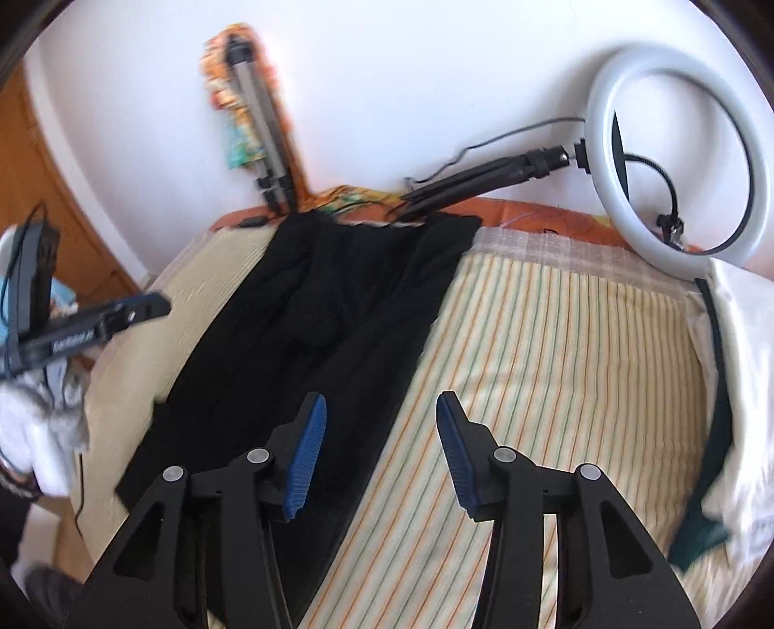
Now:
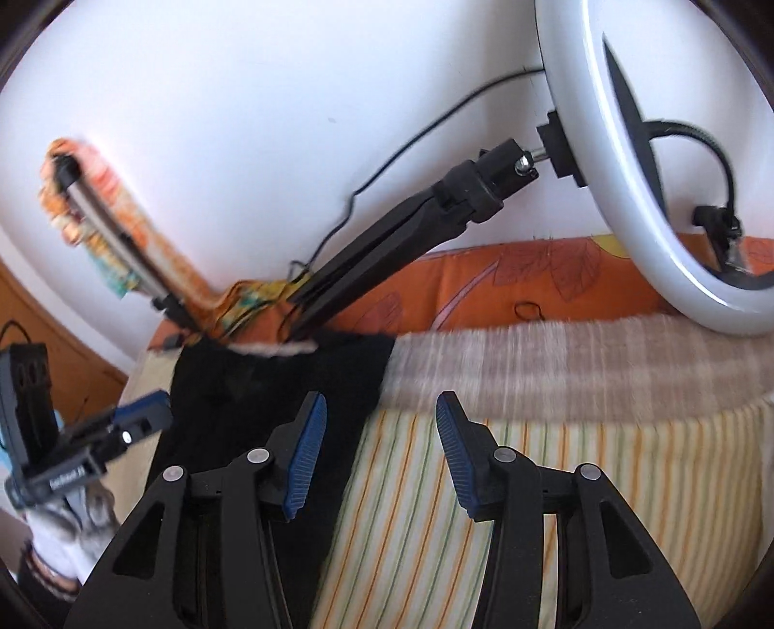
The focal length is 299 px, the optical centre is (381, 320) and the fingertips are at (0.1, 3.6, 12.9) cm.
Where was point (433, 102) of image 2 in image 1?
[527, 117]
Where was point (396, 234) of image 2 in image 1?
[492, 172]
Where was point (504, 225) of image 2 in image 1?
[542, 194]
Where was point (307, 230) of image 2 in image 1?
[427, 161]
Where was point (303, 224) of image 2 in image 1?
[427, 156]
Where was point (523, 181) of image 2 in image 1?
[562, 164]
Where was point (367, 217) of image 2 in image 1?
[470, 163]
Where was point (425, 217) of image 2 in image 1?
[512, 167]
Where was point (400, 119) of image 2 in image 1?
[508, 119]
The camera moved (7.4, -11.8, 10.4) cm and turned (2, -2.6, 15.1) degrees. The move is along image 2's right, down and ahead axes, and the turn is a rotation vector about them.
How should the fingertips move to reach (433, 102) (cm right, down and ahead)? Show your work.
In image 1: (527, 117)
Lens distortion: too large to triangulate
Estimated depth ≈ 12.2 cm
Right of the camera ≈ 2.7 cm
Down from the camera ≈ -11.1 cm
From the fingertips = (right, down, depth) − fingertips = (2.7, -11.1, 12.2) − (0.1, 3.6, 12.9) = (2.6, -14.7, -0.7) cm
Between the fingers? no
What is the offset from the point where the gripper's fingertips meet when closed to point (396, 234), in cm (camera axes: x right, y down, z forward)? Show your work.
In image 1: (492, 172)
Lens distortion: too large to triangulate
Estimated depth ≈ 15.1 cm
Right of the camera ≈ 0.8 cm
Down from the camera ≈ -4.5 cm
From the fingertips = (right, down, depth) − fingertips = (0.8, -4.5, 15.1) − (0.1, 3.6, 12.9) = (0.7, -8.1, 2.2) cm
Between the fingers? no
